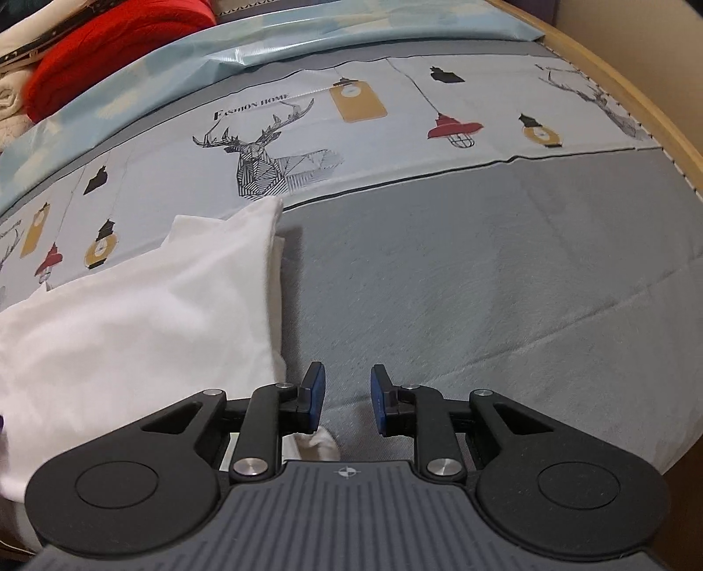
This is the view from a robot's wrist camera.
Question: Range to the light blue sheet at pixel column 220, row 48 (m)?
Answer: 0.555

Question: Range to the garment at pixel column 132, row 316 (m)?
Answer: 0.246

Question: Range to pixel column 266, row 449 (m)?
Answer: 0.065

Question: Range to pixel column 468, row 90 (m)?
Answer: 0.415

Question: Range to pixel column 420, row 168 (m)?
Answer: 0.338

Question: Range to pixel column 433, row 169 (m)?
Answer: 0.336

